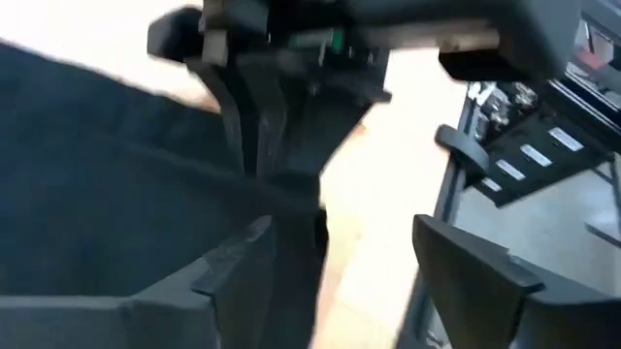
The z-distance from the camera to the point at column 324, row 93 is 4.9 in.
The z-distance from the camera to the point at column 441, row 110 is 12.7 in.
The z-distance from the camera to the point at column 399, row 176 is 10.0 in.
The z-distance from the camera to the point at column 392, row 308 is 7.7 in.
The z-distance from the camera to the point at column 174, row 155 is 7.4 in.
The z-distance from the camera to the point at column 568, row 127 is 16.3 in.
